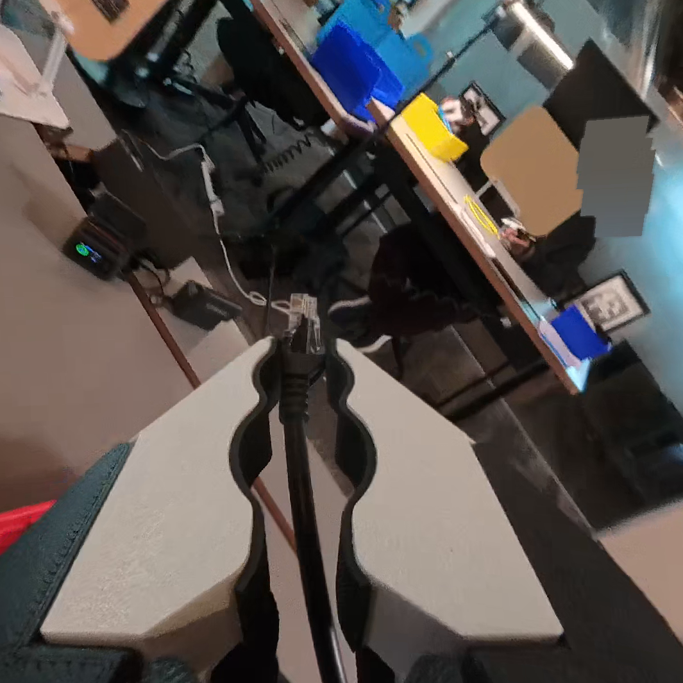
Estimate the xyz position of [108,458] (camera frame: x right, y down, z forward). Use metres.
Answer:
(-0.042, 0.021, 0.088)

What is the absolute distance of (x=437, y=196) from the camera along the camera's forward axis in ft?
5.912

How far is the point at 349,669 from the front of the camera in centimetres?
63.0

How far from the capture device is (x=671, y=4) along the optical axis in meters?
3.442

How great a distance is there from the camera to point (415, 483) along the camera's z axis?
0.086 meters

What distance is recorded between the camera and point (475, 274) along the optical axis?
1.859m

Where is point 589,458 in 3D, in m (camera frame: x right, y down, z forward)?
(1.857, 0.911, 3.963)

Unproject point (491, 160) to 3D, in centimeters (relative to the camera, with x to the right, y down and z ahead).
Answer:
(47.5, -56.7, 176.1)

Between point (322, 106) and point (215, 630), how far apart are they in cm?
208.0

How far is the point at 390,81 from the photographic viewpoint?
2.057 m

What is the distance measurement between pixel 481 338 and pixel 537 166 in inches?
103.56

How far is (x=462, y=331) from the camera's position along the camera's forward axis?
4251 mm

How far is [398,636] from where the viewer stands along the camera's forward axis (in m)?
0.066

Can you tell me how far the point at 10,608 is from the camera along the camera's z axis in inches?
2.42
